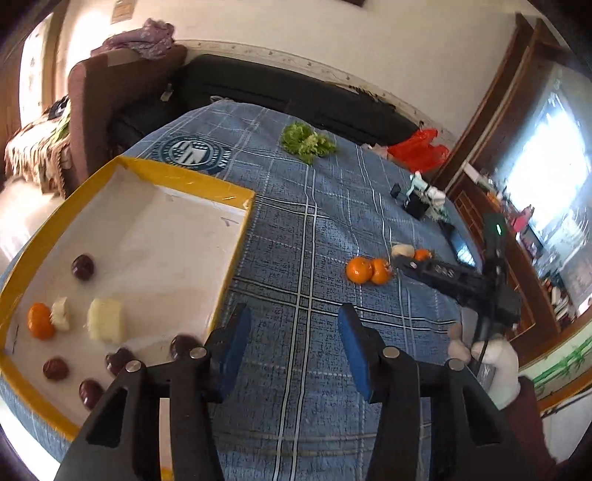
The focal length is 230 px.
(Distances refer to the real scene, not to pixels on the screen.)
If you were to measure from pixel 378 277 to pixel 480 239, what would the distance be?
1088 millimetres

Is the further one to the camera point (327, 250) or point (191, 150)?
point (191, 150)

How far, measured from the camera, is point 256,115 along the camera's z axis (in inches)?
22.20

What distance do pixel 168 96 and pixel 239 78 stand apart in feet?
1.612

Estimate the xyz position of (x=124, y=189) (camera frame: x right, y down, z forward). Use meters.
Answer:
(-0.244, -0.086, 0.253)

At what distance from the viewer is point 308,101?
49.88 inches

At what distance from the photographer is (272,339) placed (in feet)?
0.698

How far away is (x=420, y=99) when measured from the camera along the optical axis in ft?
4.232

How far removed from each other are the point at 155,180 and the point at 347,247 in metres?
0.303

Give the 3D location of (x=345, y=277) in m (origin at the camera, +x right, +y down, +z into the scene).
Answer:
(0.068, 0.038, 0.299)

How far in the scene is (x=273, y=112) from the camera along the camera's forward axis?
0.624m

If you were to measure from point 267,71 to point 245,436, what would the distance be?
168.3cm

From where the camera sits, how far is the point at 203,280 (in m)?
0.225

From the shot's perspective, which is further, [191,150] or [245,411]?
[191,150]

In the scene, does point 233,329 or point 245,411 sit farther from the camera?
point 245,411

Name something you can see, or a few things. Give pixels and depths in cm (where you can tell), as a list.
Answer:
- pale chunk (105, 323): 12.9 cm
- yellow-rimmed tray (236, 236)

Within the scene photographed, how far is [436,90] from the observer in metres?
1.191

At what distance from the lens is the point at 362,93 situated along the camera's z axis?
4.317ft
